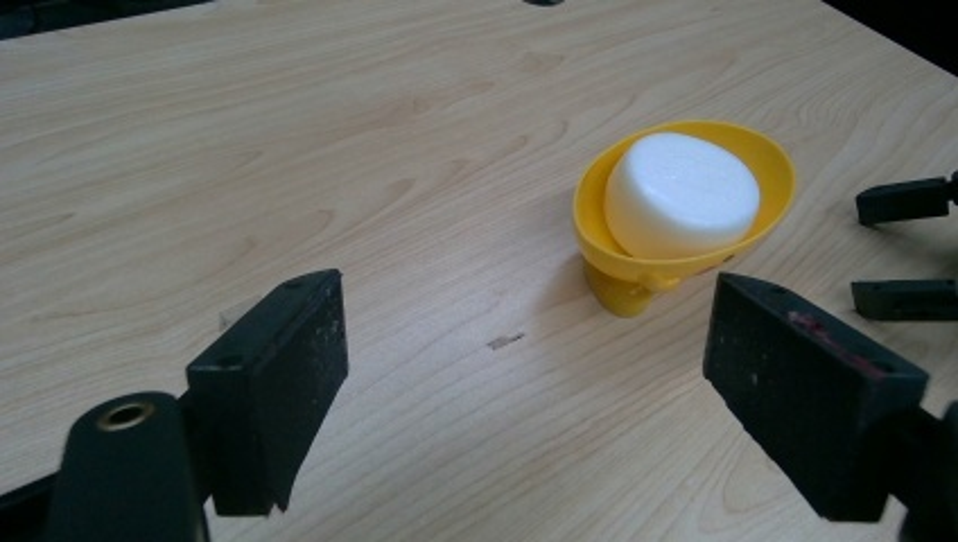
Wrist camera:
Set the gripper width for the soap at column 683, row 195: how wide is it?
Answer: Something like 6.5 centimetres.
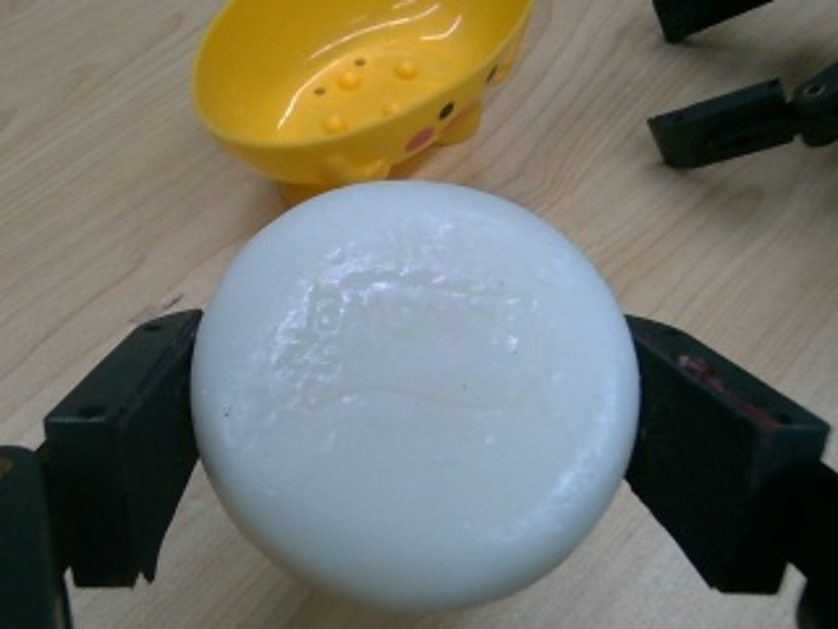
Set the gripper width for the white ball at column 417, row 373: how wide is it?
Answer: Something like 6.0 centimetres.
